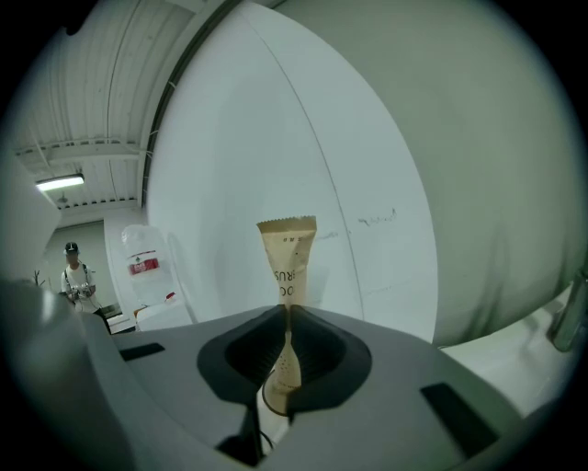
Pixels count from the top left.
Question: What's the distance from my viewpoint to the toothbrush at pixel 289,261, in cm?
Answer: 10.7 cm

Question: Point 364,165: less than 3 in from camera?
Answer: Nope

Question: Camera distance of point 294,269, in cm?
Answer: 10.7 cm

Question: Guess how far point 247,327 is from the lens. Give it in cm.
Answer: 7.2 cm

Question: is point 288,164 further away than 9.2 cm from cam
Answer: Yep

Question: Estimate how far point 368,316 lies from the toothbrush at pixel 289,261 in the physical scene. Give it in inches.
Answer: 5.6 in

